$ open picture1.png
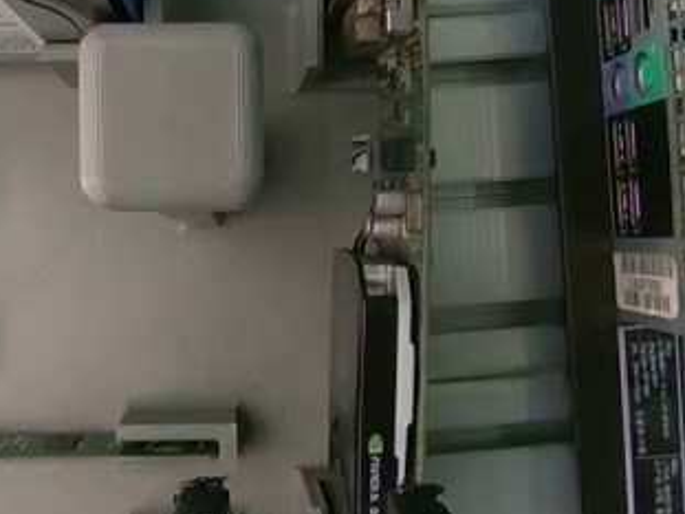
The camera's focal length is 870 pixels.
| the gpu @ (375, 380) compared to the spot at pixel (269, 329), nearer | The gpu @ (375, 380). |
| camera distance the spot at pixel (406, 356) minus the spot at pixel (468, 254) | -85 mm. |
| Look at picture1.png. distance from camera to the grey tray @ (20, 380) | 266 mm. |
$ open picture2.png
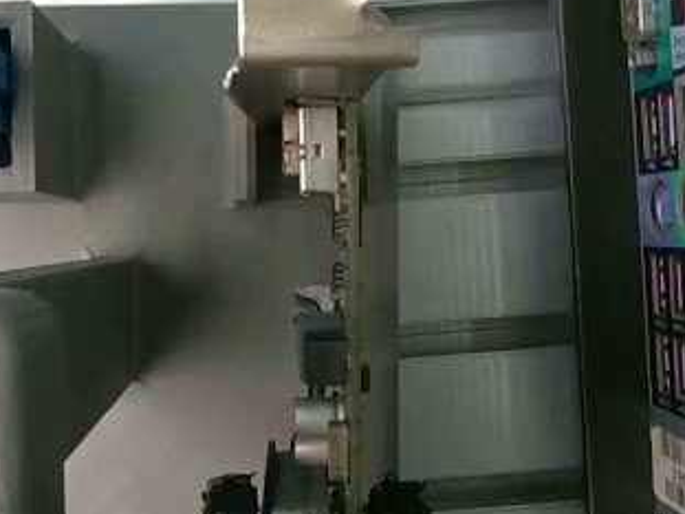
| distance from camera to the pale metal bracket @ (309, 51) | 120 mm. |
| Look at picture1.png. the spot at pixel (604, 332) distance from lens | 276 mm. |
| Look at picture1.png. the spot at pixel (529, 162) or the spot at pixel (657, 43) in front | The spot at pixel (657, 43). |
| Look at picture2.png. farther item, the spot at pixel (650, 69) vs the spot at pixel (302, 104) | The spot at pixel (650, 69). |
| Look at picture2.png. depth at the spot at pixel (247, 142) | 172 mm. |
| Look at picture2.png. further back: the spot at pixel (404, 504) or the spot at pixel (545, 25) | The spot at pixel (545, 25). |
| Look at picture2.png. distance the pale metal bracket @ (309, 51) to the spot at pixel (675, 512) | 141 mm. |
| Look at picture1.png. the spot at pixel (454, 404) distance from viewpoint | 288 mm. |
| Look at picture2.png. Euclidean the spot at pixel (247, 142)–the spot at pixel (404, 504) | 75 mm. |
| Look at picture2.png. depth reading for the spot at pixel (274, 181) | 192 mm. |
